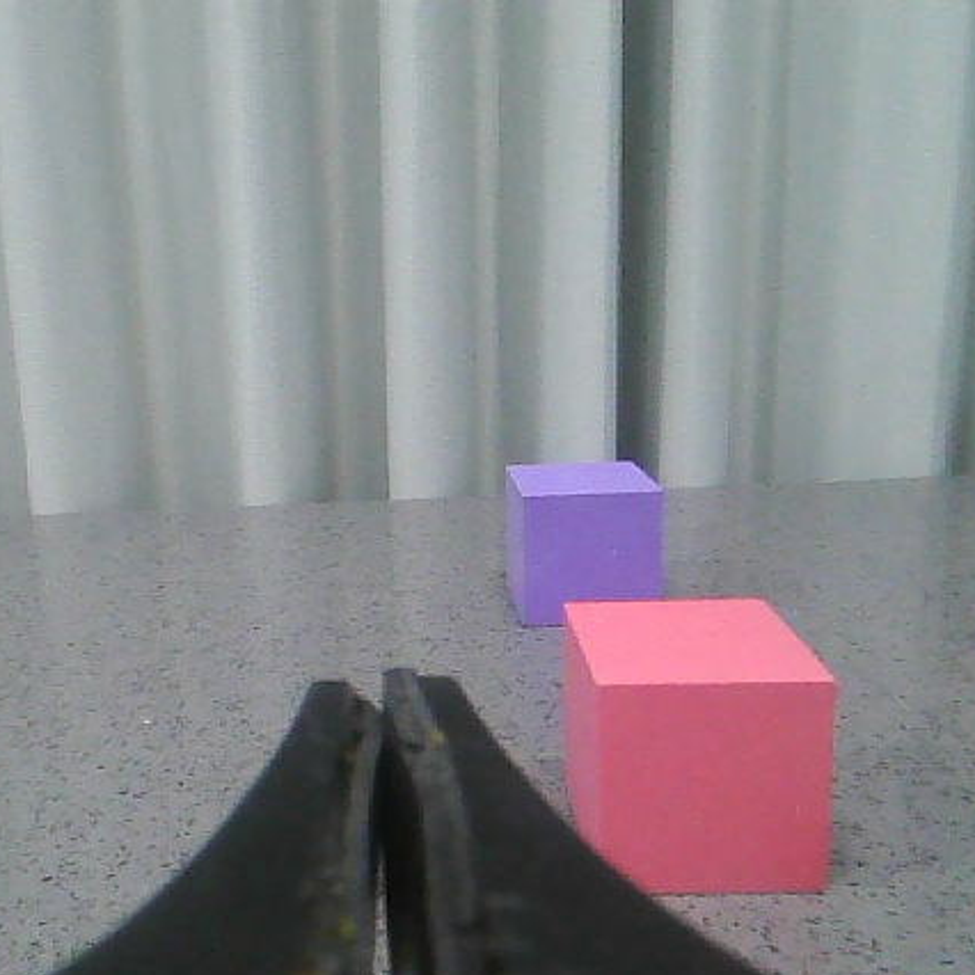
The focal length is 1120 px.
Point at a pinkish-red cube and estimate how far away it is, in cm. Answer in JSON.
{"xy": [699, 703], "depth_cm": 28.6}
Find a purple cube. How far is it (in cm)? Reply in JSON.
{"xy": [587, 520], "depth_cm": 48.2}
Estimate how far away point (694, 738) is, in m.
0.289
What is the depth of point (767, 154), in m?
0.708
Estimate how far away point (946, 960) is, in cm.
27.1
